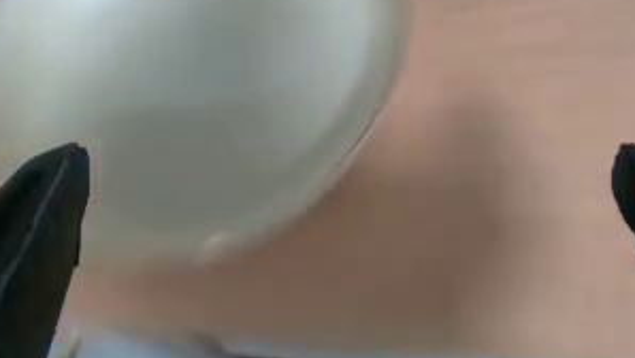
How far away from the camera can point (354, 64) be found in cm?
25.5

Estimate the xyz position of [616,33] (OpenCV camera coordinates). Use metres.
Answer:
(0.103, -0.050, 0.240)

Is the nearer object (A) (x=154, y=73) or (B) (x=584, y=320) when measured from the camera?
(B) (x=584, y=320)

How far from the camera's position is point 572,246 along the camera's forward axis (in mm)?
208

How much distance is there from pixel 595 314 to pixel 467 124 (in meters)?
0.073

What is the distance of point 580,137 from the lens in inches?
8.83

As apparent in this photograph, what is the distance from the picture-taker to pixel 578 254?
20.6cm

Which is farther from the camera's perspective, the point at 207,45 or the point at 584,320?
the point at 207,45

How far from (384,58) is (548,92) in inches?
2.26

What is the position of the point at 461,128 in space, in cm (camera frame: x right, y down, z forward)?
(4.8, -1.7, 23.4)

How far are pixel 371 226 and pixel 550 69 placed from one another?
0.272 feet

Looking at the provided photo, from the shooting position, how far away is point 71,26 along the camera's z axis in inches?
10.94

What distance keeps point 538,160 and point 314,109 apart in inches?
3.08

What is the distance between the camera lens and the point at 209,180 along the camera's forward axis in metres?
0.243

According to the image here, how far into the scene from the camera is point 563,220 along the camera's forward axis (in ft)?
0.696

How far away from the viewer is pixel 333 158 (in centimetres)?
23.4

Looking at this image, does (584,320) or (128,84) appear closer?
(584,320)

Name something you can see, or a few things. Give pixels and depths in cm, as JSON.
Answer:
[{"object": "small bowl", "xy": [184, 52], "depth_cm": 27.1}]
